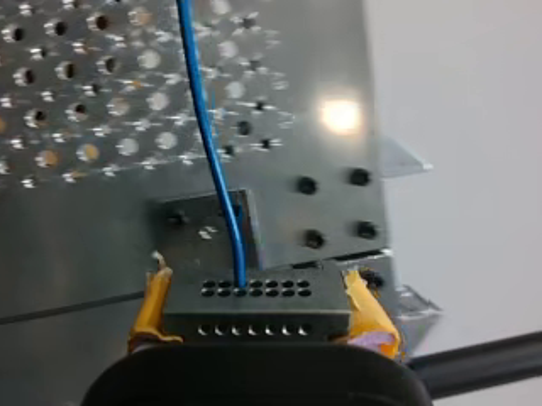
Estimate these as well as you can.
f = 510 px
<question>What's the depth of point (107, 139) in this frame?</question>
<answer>Close to 25.4 centimeters.</answer>
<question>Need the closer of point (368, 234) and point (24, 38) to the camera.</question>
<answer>point (24, 38)</answer>
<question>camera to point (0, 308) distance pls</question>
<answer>Approximately 26.0 centimeters.</answer>
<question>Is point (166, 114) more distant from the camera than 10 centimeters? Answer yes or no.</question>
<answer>Yes.</answer>
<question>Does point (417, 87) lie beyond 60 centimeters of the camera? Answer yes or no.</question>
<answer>No.</answer>
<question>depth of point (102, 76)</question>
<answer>24.9 centimeters.</answer>
